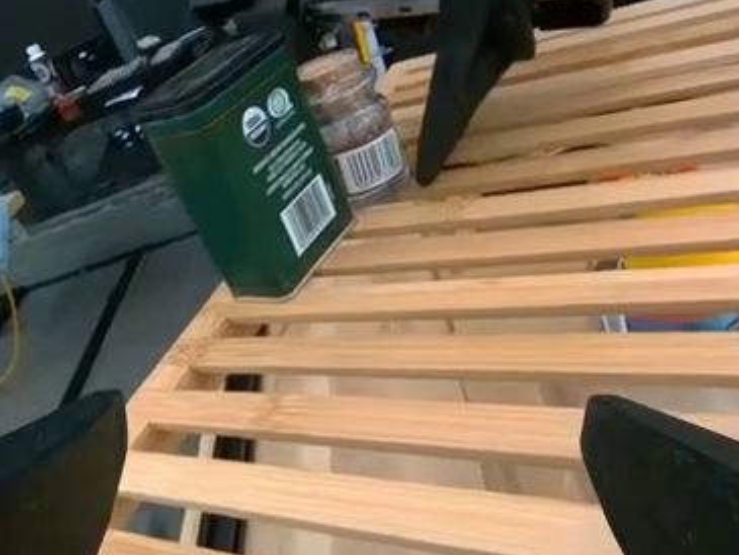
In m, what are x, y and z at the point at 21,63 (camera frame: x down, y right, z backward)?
(-0.979, -1.588, -2.851)

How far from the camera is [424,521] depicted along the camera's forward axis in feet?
0.473

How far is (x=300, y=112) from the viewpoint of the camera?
24.8 cm

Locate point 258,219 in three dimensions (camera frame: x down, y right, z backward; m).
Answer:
(-0.021, -0.040, -0.234)

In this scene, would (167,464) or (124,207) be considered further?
(124,207)

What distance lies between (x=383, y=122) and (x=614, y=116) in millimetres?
93

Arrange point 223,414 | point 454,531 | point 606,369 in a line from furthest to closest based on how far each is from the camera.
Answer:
point 223,414
point 606,369
point 454,531

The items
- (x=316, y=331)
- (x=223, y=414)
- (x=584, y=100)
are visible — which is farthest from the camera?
(x=584, y=100)

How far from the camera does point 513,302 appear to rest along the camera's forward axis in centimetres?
20.0

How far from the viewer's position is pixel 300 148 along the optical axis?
0.817 ft

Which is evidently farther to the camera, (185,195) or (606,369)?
(185,195)

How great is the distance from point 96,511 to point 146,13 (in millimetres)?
3038

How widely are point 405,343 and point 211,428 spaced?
0.218 ft

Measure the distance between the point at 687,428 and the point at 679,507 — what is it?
0.013 metres

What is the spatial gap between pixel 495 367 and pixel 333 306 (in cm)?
7.2

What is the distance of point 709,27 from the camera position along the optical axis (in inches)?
12.75

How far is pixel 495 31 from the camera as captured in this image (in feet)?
0.909

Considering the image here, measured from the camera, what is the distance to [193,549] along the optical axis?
158 mm

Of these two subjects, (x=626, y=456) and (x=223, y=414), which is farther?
(x=223, y=414)

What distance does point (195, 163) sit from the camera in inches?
8.78

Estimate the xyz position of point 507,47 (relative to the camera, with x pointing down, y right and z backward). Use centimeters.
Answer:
(-9.5, 5.6, -28.9)

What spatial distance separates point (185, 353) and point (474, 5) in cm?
17.3

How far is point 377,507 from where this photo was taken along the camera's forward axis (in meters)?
0.151
